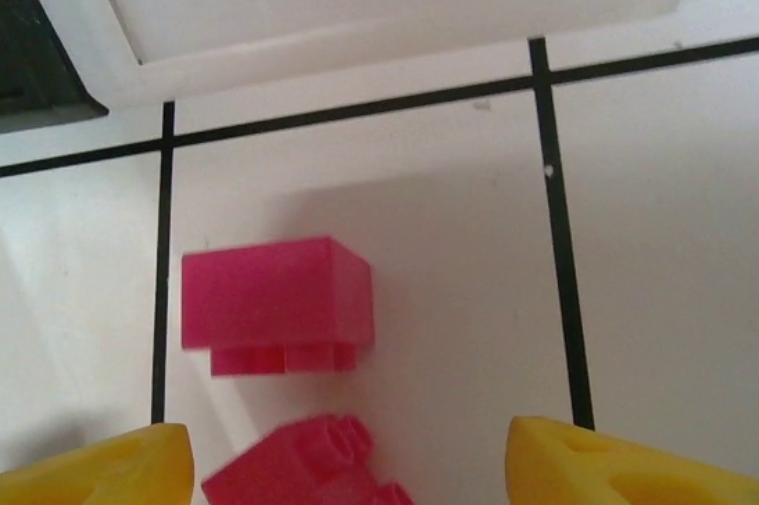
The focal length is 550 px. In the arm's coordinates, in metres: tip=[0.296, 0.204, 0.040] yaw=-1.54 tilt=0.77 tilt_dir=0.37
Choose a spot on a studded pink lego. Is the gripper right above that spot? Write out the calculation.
Studded pink lego: pixel (307, 493)
Spot straight below the gripper: (366, 444)
Gap right in the image: about -0.006 m
Gap up in the image: about -0.007 m
Image right, in the arm's axes = (cos(yaw), sin(yaw)) = (cos(-1.54), sin(-1.54)) = (0.031, -1.000)
Image up, in the arm's axes = (-sin(yaw), cos(yaw)) = (1.000, 0.031)
Move = gap right * image right + gap up * image up = -0.006 * (0.031, -1.000) + (-0.007) * (1.000, 0.031) = (-0.007, 0.006) m
Target = tip + move = (0.296, 0.204) + (-0.007, 0.006) = (0.289, 0.210) m
Distance to move = sqrt((-0.007)^2 + 0.006^2) = 0.009 m
Lined up (within 0.02 m)? 0.009 < 0.02, so yes
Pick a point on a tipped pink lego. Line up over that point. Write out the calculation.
Tipped pink lego: pixel (279, 305)
Spot straight below the gripper: (366, 444)
Gap right in the image: about -0.011 m
Gap up in the image: about 0.025 m
Image right, in the arm's axes = (cos(yaw), sin(yaw)) = (cos(-1.54), sin(-1.54)) = (0.031, -1.000)
Image up, in the arm's axes = (-sin(yaw), cos(yaw)) = (1.000, 0.031)
Move = gap right * image right + gap up * image up = -0.011 * (0.031, -1.000) + 0.025 * (1.000, 0.031) = (0.025, 0.012) m
Target = tip + move = (0.296, 0.204) + (0.025, 0.012) = (0.321, 0.216) m
Distance to move = sqrt(0.025^2 + 0.012^2) = 0.028 m
Already lined up (within 0.02 m)? 0.028 >= 0.02, so no
